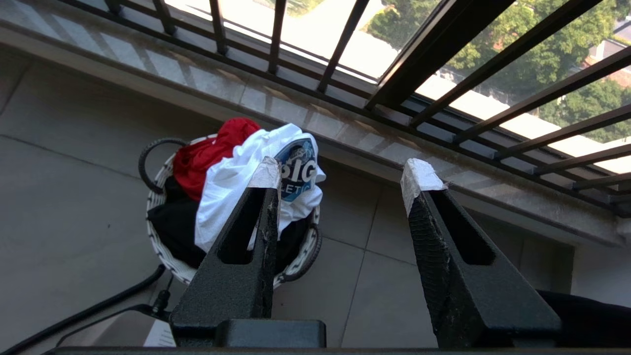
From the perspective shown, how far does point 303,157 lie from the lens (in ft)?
2.028

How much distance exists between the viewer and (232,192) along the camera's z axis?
0.602m

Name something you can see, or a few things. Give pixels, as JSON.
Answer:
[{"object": "garment", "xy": [231, 183]}, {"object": "laundry basket", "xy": [170, 257]}, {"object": "red cloth", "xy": [212, 148]}]
